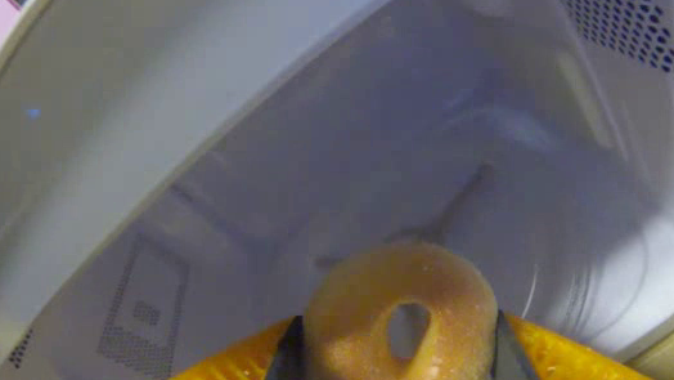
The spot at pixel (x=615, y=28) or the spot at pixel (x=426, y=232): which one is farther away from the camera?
The spot at pixel (x=426, y=232)
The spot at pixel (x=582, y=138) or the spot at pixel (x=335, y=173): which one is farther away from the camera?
The spot at pixel (x=335, y=173)
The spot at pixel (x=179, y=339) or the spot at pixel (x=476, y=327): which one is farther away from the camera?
The spot at pixel (x=179, y=339)
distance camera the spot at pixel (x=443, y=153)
30.6 cm
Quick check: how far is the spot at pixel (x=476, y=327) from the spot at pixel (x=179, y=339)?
21.3 cm
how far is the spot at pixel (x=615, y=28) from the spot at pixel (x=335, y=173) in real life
25.1 cm
